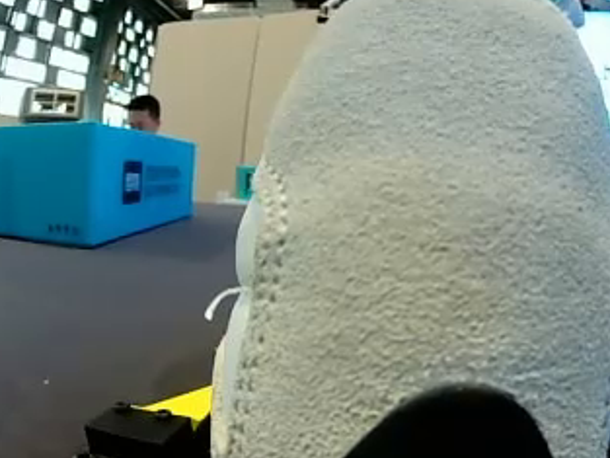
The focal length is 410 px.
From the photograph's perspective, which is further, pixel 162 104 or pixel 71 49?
pixel 71 49

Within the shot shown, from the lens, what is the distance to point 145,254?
430 millimetres

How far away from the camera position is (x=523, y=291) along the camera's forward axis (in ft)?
0.17

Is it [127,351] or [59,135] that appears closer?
[127,351]

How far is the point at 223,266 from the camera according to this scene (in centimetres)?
41.6

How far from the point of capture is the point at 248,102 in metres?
2.42

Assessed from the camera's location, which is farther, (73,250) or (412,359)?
(73,250)

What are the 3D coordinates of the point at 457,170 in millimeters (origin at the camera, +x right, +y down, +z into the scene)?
(21, -8, 55)

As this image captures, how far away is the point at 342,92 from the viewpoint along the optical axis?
0.06 metres

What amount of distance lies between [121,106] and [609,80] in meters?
5.89

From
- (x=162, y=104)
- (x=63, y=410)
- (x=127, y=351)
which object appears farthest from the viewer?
(x=162, y=104)

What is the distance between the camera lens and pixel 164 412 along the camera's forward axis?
93 mm

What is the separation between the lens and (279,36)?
234.0cm

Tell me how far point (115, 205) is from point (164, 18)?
21.576 ft

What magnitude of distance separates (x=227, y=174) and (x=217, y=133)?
0.26 metres

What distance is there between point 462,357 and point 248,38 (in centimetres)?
266.2

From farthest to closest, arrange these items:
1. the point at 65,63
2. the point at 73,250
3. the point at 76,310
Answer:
the point at 65,63 > the point at 73,250 > the point at 76,310

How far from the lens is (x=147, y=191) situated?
0.57 m

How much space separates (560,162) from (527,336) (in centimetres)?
2.7

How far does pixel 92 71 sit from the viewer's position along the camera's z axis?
5.24 meters

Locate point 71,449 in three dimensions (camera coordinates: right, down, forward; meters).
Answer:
(-0.089, 0.076, 0.116)

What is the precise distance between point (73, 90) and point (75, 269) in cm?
364.4

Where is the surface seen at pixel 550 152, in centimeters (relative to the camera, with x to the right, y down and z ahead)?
(3.7, -1.2, 5.4)
